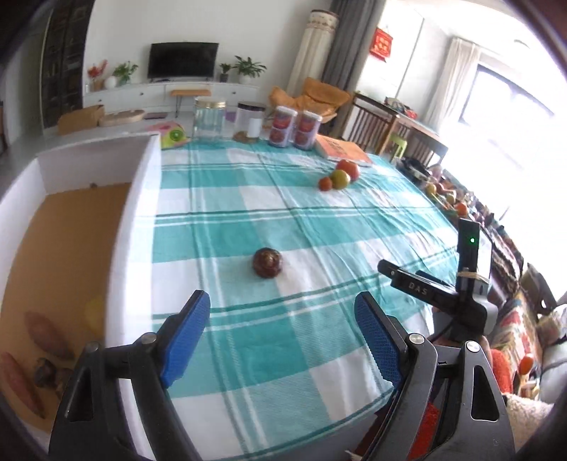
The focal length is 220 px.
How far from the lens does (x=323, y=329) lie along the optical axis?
252 mm

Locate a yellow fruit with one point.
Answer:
(95,312)

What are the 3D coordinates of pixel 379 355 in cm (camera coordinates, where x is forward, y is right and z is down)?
(7.8, 4.3, 5.2)

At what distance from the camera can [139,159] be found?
0.33 m

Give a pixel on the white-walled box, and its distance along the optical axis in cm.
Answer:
(131, 220), 17.5 cm

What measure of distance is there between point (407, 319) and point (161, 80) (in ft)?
10.16

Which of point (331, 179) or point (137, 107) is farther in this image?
point (137, 107)

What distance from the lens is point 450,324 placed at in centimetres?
15.9

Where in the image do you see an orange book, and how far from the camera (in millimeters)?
(342, 149), 693 millimeters

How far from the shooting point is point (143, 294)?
0.615 feet

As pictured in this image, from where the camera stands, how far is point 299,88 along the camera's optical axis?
2.36m

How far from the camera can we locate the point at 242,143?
588 millimetres

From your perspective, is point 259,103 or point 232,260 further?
point 259,103

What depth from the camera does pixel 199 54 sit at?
1.85 m

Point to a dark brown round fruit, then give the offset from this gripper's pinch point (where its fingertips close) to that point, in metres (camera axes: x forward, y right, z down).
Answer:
[268,262], offset (0.154, -0.016, 0.002)

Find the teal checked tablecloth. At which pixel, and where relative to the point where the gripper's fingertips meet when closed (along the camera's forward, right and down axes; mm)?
[319,220], offset (281, 74, -62)

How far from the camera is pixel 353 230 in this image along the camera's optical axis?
0.42 meters

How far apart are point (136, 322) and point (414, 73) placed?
3.58 metres

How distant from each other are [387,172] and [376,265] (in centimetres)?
53.8

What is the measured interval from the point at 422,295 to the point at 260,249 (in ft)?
0.69

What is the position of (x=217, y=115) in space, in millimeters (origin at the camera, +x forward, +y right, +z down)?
(502, -168, -315)

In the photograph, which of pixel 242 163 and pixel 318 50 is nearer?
pixel 242 163
